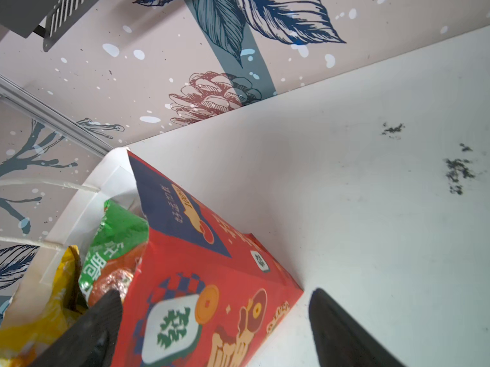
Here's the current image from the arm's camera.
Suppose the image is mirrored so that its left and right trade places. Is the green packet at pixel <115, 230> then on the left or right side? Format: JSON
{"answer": "right"}
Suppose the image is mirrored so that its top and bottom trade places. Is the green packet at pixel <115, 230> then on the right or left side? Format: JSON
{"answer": "left"}
